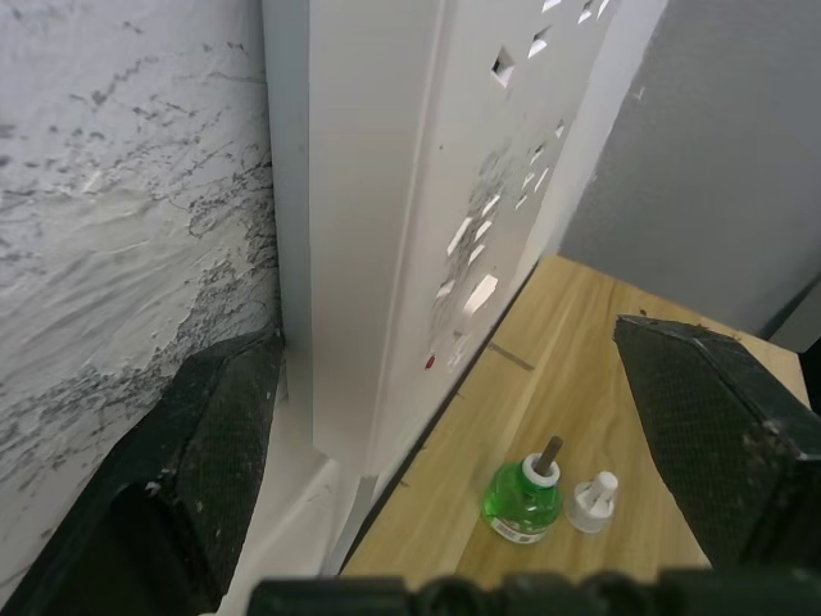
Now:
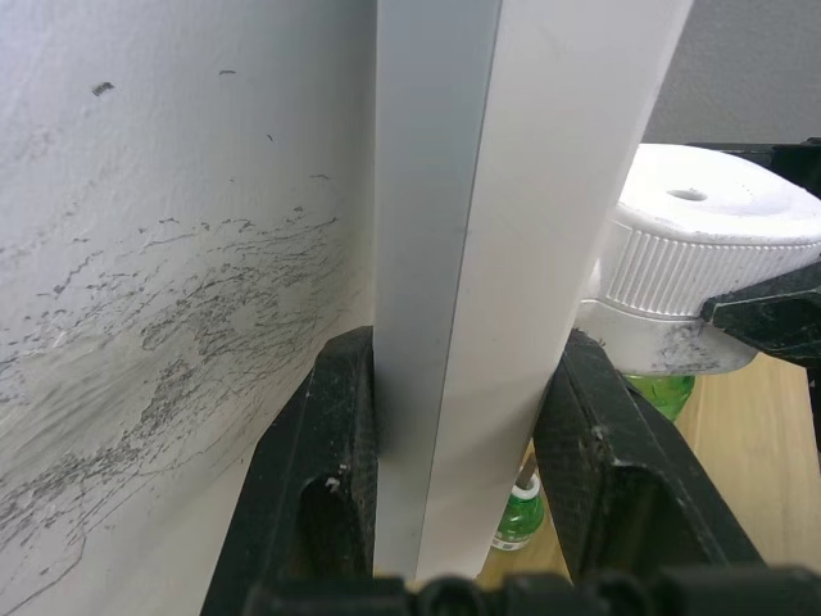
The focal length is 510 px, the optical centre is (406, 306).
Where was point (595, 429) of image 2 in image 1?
on the gripper
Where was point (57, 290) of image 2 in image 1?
[96, 99]
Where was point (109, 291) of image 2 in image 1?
[160, 128]
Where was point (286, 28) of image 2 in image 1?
out of view
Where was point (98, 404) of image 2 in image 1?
[129, 300]
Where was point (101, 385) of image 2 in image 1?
[136, 272]
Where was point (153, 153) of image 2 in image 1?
out of view
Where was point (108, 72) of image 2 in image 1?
out of view
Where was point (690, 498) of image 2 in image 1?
on the gripper
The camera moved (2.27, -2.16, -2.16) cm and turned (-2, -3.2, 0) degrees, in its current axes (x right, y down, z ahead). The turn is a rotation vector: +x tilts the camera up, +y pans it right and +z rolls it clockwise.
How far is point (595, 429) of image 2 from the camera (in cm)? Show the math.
In image 1: it moves with the camera, so can't triangulate
Depth ≈ 6.3 cm
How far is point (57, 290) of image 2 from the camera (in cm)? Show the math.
In image 1: (96, 99)
Lens distortion: small
Corrected for the turn = (96, 99) rotated by (2, 3.2, 0) degrees = (130, 85)
Disparity in y = 85 - 290 = -205 px
Pixels from centre = 85 - 306 = -221 px
Depth = (focal length × move down - pixels from centre × move ahead) / disparity = (510 × (-2.16) - (-221) × (-2.16)) / (-205) = (-1101.6 - 477.36) / (-205) = -1578.96 / (-205) = 7.7 cm
